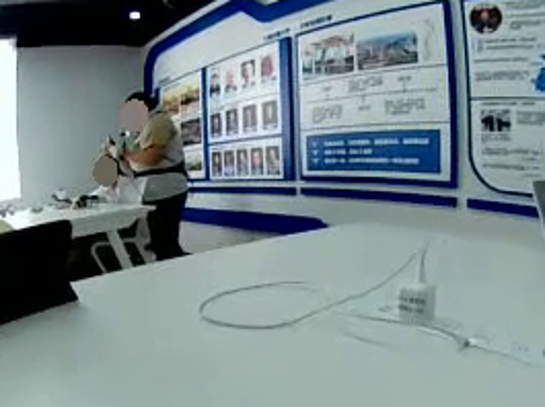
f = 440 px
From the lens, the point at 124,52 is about 464.8cm away.
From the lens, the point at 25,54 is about 392.4cm away.
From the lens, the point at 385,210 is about 256.1cm away.
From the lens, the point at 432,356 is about 35.4cm away.
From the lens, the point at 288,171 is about 316.5cm away.
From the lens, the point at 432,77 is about 221.6cm away.
